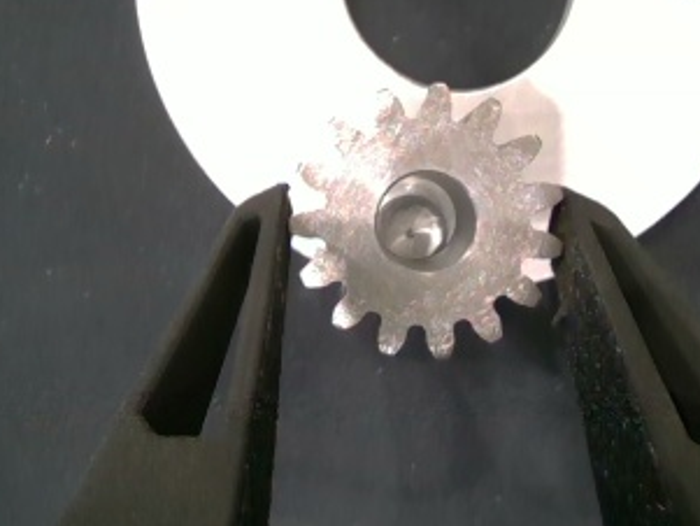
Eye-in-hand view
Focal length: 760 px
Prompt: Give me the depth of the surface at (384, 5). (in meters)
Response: 0.164 meters

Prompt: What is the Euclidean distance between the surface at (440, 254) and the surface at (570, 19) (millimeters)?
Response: 71 millimeters

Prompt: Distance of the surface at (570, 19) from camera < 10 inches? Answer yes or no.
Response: yes

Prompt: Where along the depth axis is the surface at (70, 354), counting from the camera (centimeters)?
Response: 17.9 centimeters

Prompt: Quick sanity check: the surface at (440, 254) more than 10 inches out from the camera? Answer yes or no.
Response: no

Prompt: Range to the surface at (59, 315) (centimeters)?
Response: 17.7 centimeters

